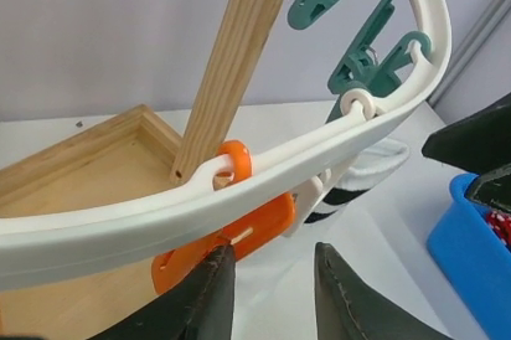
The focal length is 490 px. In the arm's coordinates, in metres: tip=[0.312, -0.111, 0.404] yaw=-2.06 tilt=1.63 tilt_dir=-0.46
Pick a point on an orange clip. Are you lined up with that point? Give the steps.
Orange clip: at (239, 235)
Spot straight below the gripper: below the picture
Offset right in the picture ≈ -0.012 m
Offset up in the picture ≈ 0.003 m
Picture right, in the arm's axes = (cos(yaw), sin(yaw)) = (cos(-2.06), sin(-2.06)) = (-0.470, -0.883)
Picture up, in the arm's axes = (-sin(yaw), cos(yaw)) = (0.883, -0.470)
Move = offset right * picture right + offset up * picture up = -0.012 * (-0.470, -0.883) + 0.003 * (0.883, -0.470) = (0.008, 0.009) m
New position = tip + move = (0.312, -0.111) + (0.008, 0.009) = (0.320, -0.102) m
Length of the move = sqrt(0.008^2 + 0.009^2) = 0.012 m
Lined up (within 0.02 m)? 0.012 < 0.02, so yes
